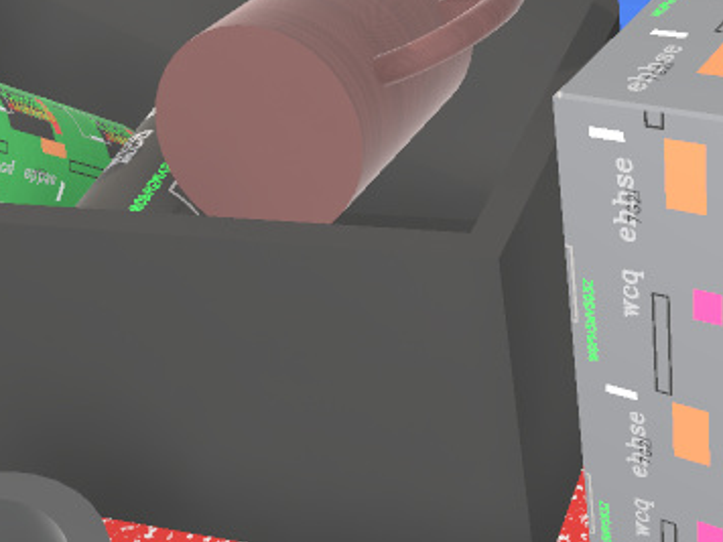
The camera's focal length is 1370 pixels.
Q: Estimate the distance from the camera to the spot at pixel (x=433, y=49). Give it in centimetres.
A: 41.6
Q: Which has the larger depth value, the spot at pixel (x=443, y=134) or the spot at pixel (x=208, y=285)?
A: spot at pixel (x=443, y=134)
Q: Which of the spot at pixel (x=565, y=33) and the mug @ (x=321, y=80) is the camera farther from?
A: spot at pixel (x=565, y=33)
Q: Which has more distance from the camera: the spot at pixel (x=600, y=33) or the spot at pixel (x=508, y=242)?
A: spot at pixel (x=600, y=33)
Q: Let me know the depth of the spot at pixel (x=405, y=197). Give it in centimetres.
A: 57.7
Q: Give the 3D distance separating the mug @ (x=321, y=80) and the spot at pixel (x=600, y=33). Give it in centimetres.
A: 8.9
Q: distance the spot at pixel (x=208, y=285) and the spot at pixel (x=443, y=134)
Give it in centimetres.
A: 19.9
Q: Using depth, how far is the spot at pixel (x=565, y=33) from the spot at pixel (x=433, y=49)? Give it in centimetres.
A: 10.8
